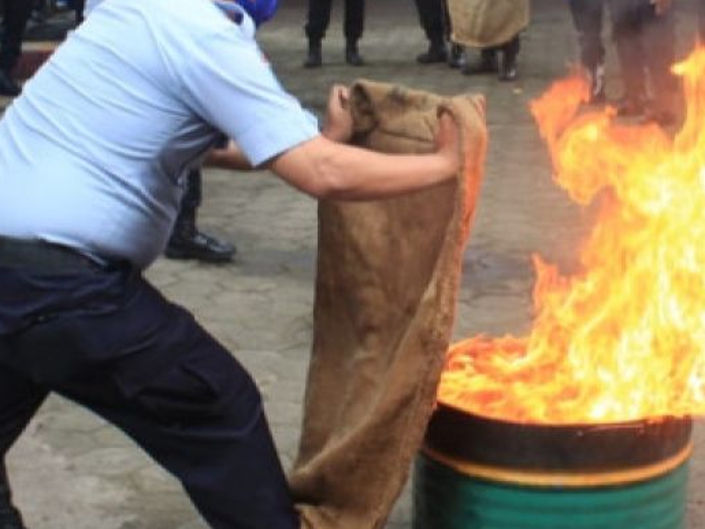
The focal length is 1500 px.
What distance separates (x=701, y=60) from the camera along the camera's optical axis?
6.33 m

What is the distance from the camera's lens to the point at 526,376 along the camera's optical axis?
13.4ft

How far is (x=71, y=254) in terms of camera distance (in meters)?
3.30

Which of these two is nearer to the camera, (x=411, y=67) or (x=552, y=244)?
(x=552, y=244)

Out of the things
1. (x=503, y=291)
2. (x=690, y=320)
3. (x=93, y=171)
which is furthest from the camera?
(x=503, y=291)

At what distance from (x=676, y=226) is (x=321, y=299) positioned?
46.9 inches

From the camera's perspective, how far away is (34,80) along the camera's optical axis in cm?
346

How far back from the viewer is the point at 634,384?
13.0 feet

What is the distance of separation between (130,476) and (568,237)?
11.4ft

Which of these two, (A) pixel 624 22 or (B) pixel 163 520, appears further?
(A) pixel 624 22

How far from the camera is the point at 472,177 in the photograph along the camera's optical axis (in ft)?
10.8

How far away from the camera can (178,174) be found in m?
3.41

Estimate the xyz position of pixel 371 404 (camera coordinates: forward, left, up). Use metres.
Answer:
(3.58, -0.05, -0.33)

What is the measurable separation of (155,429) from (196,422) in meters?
0.09

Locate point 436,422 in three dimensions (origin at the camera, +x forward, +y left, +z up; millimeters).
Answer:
(3697, -205, -384)

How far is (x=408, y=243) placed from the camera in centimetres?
359

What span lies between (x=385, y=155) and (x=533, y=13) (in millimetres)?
14386

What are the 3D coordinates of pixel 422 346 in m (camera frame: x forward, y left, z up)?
(3.42, -0.16, -0.18)

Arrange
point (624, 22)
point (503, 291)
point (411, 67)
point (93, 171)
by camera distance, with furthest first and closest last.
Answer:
point (411, 67) > point (624, 22) > point (503, 291) > point (93, 171)

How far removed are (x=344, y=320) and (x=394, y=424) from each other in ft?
1.10

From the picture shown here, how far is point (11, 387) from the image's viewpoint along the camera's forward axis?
3479 mm

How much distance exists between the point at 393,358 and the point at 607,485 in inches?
22.9

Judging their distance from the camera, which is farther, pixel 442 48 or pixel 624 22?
pixel 442 48
